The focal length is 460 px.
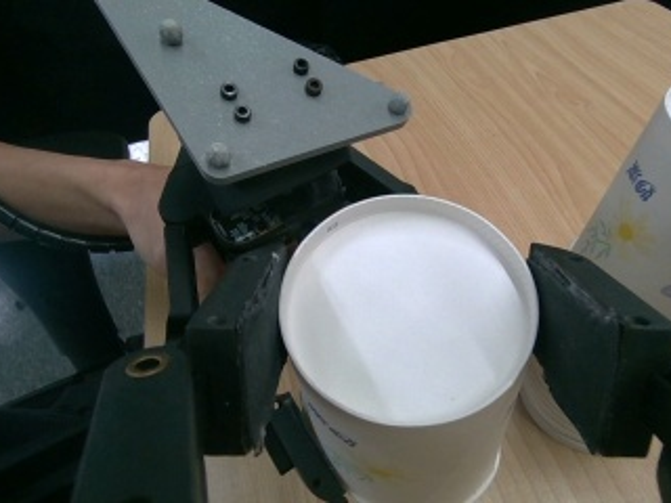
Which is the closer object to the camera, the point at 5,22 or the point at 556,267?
the point at 556,267

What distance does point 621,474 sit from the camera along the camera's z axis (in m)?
0.216

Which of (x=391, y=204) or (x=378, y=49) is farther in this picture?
(x=378, y=49)

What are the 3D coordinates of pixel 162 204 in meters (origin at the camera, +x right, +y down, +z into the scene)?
(-0.061, -0.017, 0.165)

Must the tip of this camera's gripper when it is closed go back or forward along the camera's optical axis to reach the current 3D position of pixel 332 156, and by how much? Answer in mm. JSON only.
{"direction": "forward", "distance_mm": 48}

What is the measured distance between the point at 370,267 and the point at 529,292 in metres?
0.031

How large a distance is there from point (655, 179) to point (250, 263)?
0.380 feet

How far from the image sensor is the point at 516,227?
1.071 ft

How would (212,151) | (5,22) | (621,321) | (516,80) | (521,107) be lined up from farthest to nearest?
(5,22) > (516,80) > (521,107) > (212,151) > (621,321)

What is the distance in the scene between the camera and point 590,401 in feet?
0.236

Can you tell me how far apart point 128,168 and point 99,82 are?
1093 millimetres

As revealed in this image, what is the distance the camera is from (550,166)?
14.26 inches

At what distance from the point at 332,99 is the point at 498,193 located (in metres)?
0.252

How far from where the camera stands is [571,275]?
8.1cm

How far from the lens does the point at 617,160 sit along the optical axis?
0.357 meters

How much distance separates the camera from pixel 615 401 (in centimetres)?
6.7

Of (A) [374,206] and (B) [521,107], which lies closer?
(A) [374,206]

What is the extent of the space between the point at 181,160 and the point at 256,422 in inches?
4.78

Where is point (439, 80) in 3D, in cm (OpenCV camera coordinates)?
(10.8, -17.7, 46.5)

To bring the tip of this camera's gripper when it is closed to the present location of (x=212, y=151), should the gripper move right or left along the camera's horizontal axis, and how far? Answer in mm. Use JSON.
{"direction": "left", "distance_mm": 50}

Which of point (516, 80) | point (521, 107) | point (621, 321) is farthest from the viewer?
point (516, 80)

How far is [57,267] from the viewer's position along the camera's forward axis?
17.03 inches

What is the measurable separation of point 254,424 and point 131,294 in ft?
3.986

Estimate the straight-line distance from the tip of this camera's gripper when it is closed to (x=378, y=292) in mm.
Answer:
24

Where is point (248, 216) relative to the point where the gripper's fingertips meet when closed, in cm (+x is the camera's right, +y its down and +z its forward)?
(-4.7, -1.9, 5.2)

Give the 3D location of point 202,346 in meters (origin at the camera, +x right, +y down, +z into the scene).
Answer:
(-0.019, 0.014, 0.069)

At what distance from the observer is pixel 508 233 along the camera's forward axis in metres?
0.324
